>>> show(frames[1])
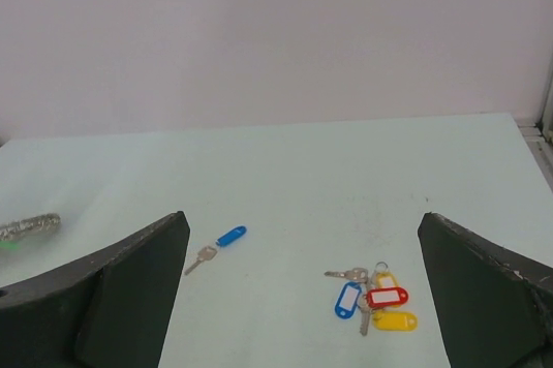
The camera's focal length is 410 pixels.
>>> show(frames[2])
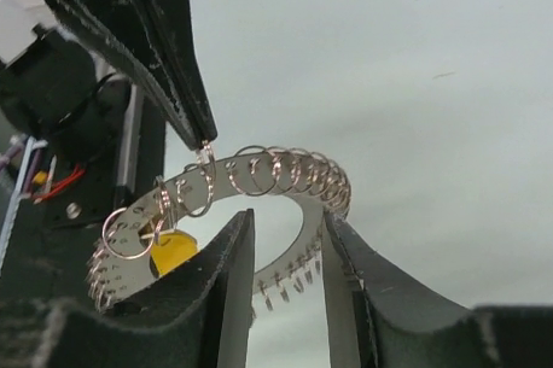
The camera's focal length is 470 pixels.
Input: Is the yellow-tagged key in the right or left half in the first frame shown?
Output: right
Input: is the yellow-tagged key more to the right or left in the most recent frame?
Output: left
